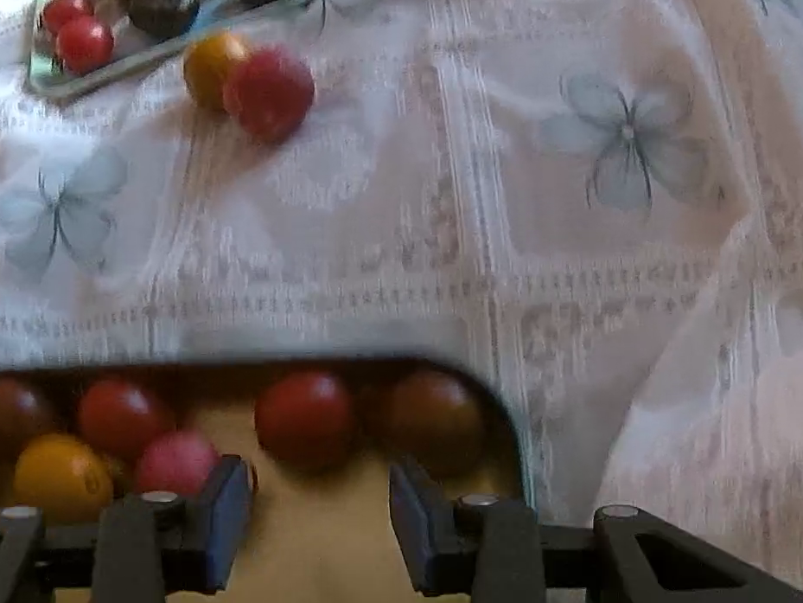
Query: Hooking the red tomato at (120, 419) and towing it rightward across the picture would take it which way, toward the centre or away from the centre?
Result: toward the centre
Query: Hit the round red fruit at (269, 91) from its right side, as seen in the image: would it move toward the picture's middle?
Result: no
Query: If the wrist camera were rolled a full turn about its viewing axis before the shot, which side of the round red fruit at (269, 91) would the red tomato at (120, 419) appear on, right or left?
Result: left
